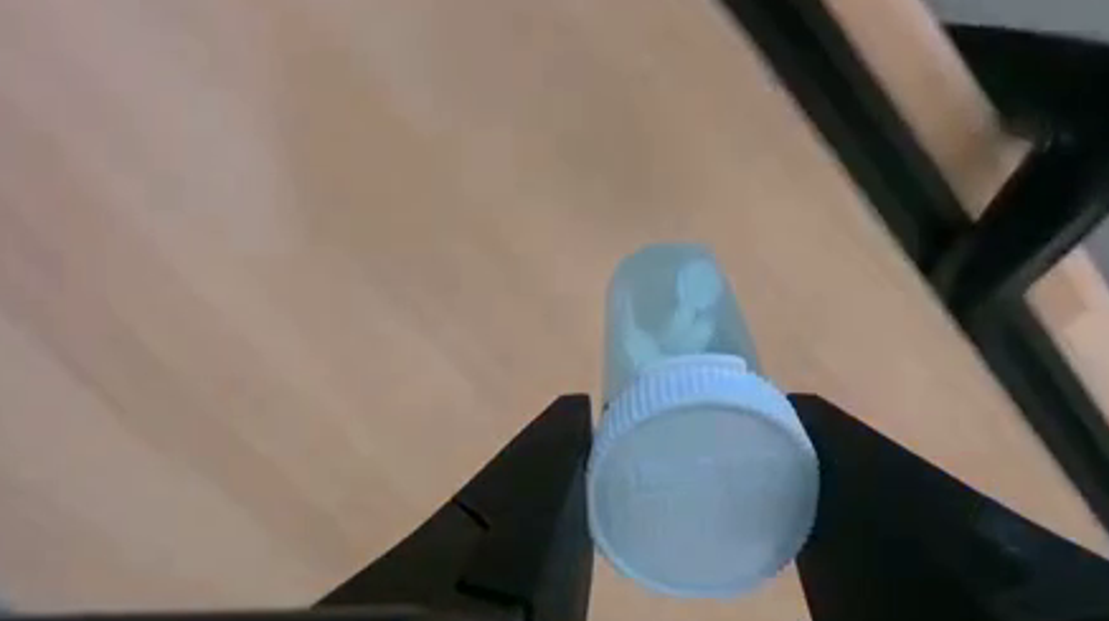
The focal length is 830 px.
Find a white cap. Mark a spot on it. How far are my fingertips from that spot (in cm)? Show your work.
Where the fingertips would meet: at (709, 438), depth ≈ 10.9 cm
White cap: at (704, 467), depth ≈ 8.7 cm
Forward = object depth − fingertip depth = 8.7 − 10.9 = -2.2 cm
Right of the fingertips ≈ -0.3 cm
Down from the fingertips ≈ -0.1 cm
Straight-line distance = √(forward² + right² + down²) = √((-2.2)² + (-0.3)² + (-0.1)²) = 2.2 cm
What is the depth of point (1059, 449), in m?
0.23
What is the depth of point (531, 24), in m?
0.15
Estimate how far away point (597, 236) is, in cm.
16.6
